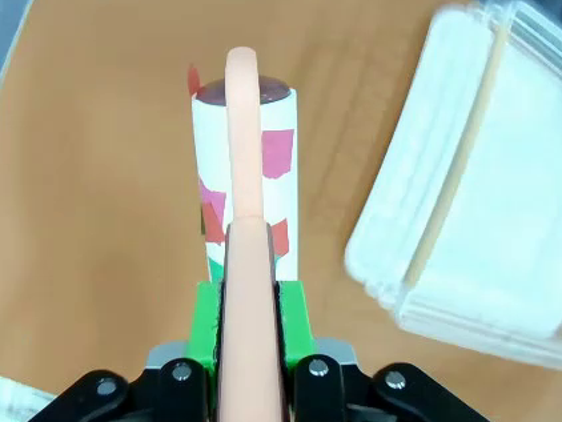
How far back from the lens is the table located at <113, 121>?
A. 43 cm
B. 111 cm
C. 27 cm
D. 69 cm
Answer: A
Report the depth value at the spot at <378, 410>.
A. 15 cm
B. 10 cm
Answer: B
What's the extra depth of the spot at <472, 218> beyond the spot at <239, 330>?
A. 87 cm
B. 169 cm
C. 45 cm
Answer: C
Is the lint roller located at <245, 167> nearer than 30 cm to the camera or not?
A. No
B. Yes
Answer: B
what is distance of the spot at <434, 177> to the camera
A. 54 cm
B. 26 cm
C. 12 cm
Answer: A
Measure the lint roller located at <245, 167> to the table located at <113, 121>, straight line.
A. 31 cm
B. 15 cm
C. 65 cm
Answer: A
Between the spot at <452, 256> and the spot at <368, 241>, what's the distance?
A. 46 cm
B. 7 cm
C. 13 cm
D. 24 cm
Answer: C
